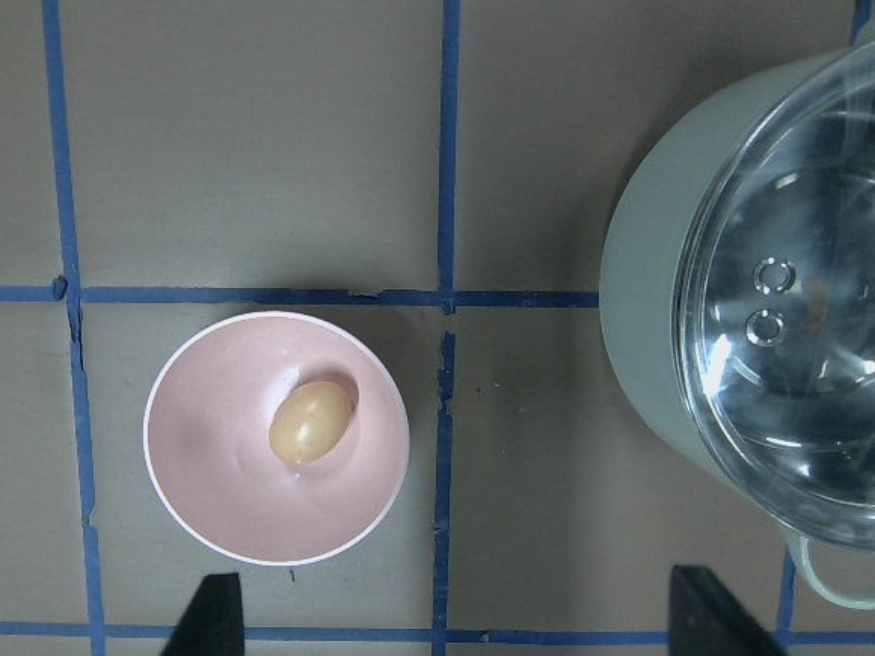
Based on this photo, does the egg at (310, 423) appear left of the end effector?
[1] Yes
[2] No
1
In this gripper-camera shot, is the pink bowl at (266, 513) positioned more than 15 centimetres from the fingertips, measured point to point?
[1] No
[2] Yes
2
